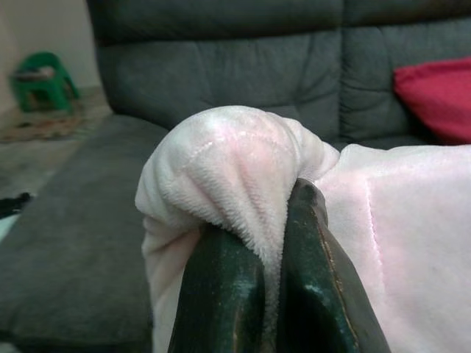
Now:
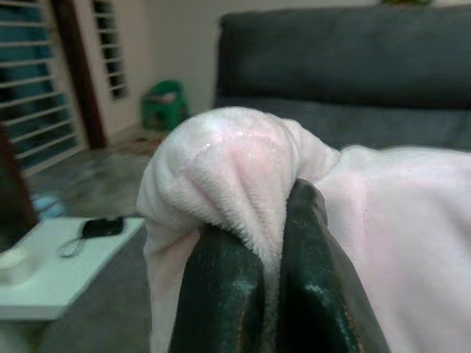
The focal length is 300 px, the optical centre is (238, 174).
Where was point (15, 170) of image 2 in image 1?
out of view
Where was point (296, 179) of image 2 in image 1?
on the gripper
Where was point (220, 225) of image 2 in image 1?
on the gripper
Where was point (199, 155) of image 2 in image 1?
moved
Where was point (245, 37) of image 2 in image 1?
out of view
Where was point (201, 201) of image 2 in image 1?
moved
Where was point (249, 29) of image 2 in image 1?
out of view
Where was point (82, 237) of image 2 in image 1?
out of view
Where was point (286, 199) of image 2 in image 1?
on the gripper
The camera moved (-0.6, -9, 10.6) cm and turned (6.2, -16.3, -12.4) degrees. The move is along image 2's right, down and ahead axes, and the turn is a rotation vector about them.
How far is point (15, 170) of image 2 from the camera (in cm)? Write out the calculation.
Same point in image 1: out of view, so can't triangulate
Depth by eye ~ 90.4 cm
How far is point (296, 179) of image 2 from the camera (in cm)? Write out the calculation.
Same point in image 1: it moves with the camera, so can't triangulate
Depth by eye ~ 8.8 cm
